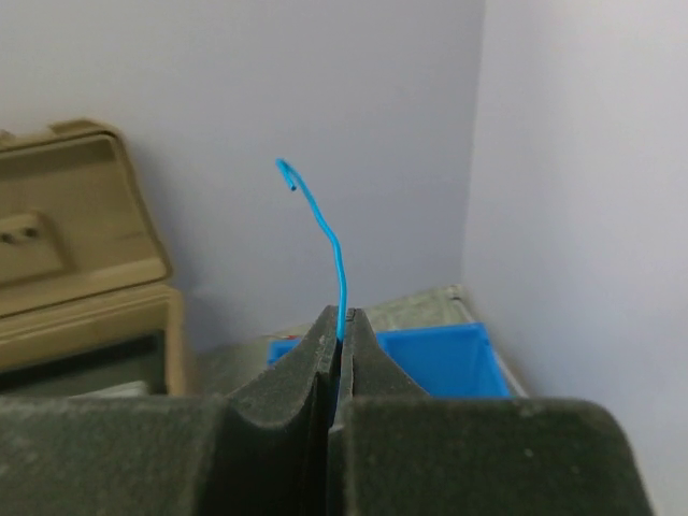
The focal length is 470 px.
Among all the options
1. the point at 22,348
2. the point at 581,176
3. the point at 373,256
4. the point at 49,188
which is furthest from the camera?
the point at 373,256

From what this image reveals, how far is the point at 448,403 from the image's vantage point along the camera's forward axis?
33 mm

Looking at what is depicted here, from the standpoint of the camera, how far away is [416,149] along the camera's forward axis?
0.693 meters

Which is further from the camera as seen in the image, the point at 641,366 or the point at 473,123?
the point at 473,123

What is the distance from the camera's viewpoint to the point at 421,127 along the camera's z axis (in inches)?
26.52

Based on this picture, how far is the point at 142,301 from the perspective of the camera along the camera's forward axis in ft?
2.163

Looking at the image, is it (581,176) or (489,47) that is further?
(489,47)

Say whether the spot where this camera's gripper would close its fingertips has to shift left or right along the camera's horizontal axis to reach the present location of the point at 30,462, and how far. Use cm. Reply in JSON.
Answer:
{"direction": "left", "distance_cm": 2.0}

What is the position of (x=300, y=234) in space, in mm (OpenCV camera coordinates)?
(-67, -36, 731)

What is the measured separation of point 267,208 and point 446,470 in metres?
0.674

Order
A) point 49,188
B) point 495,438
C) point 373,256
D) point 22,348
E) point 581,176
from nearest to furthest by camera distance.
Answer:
1. point 495,438
2. point 581,176
3. point 49,188
4. point 22,348
5. point 373,256

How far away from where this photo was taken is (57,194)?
0.595m

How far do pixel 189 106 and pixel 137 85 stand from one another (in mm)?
61

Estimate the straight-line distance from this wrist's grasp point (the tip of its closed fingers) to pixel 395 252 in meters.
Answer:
0.661

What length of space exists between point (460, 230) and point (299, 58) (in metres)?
0.405

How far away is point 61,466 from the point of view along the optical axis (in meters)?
0.031

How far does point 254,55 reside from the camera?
0.558 meters

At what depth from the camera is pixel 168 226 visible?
0.664 m

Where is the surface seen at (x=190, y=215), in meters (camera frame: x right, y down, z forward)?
(-0.215, -0.060, 0.663)

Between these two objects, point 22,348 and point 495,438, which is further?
point 22,348

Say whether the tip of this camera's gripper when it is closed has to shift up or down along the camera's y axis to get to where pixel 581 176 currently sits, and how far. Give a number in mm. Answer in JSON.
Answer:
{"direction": "up", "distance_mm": 107}

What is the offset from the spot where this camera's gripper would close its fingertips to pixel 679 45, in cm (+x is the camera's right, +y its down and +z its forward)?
(26.8, -18.7, 20.8)

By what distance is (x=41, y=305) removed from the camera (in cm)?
65.3

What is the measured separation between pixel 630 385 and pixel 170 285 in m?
0.630

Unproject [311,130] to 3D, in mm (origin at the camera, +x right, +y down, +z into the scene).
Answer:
(-44, -173, 634)

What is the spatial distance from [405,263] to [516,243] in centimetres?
21.7

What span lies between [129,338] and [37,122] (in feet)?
1.012
